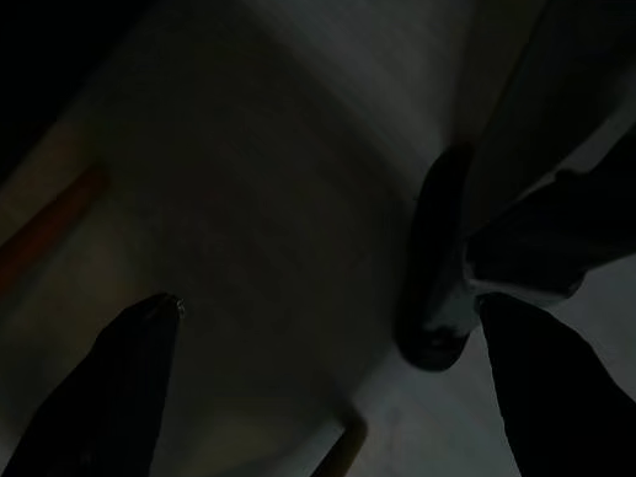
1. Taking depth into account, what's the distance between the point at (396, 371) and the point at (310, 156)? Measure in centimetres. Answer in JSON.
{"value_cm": 23.8}
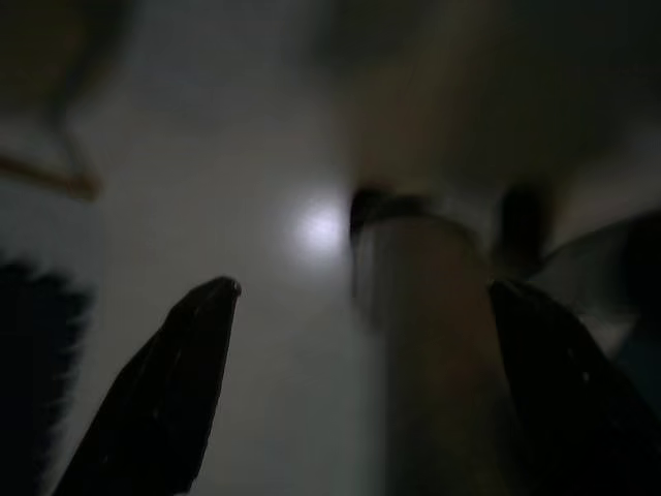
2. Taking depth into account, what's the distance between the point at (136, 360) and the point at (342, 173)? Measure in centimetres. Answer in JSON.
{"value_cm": 53.2}
